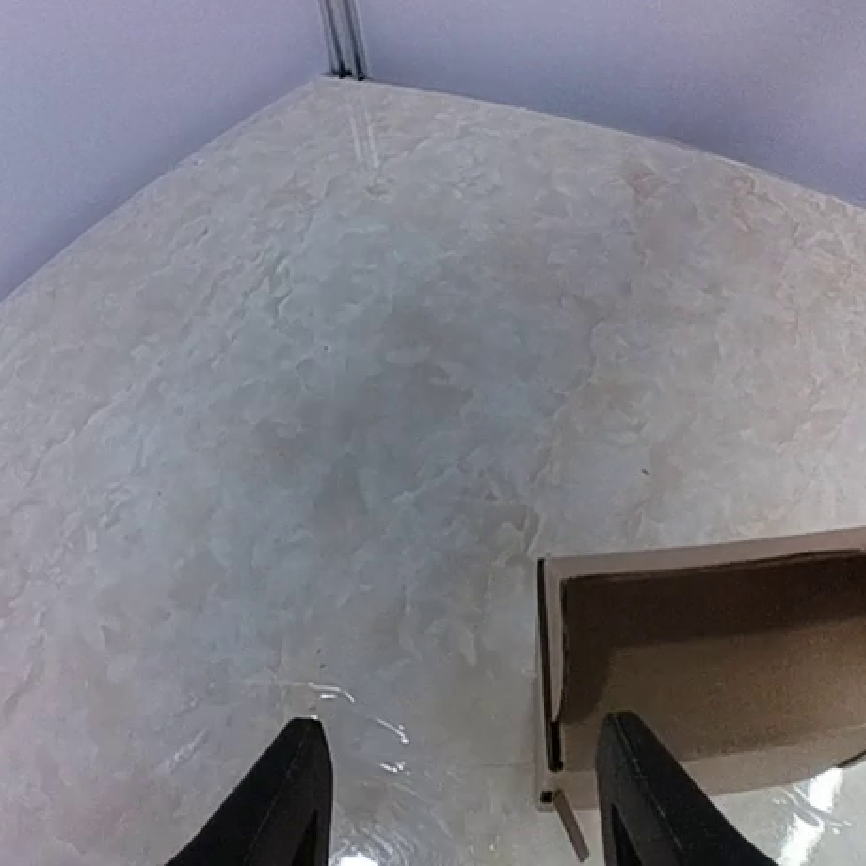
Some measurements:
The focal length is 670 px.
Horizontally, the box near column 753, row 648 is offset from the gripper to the right.
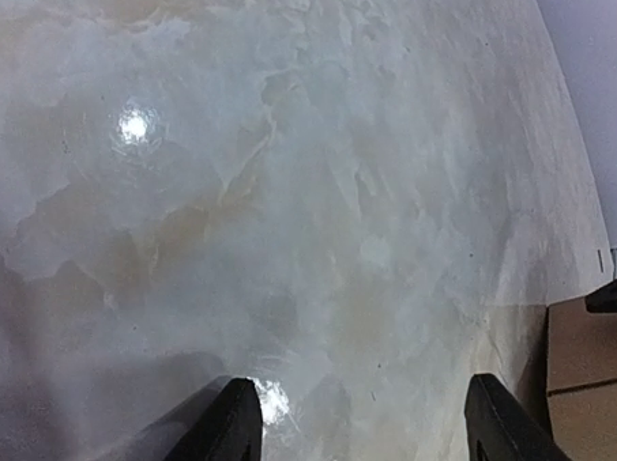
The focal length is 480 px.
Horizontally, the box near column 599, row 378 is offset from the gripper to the right.
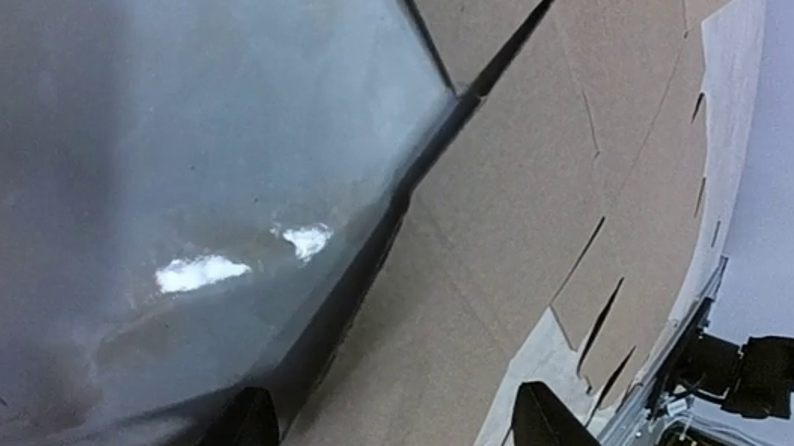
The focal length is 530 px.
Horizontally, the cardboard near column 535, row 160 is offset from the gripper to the right.
